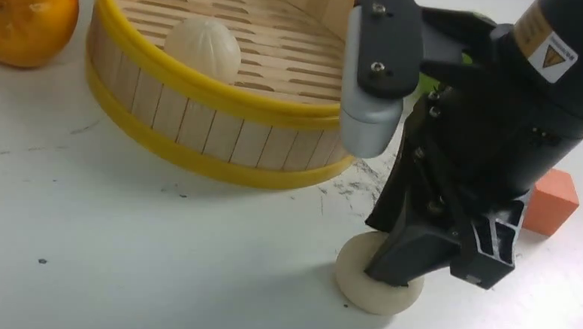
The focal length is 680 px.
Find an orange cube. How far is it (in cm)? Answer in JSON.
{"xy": [553, 203], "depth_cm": 49.3}
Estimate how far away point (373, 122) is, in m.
0.272
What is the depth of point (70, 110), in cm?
45.7
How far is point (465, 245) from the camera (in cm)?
32.2
